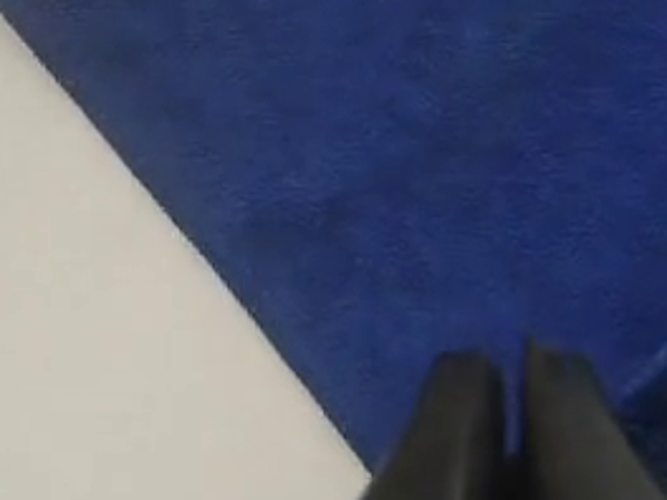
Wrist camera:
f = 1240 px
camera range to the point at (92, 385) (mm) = 376
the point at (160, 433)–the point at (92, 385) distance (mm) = 25
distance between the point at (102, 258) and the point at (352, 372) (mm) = 86
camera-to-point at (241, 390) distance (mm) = 369
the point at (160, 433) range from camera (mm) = 369
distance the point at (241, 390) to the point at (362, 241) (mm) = 55
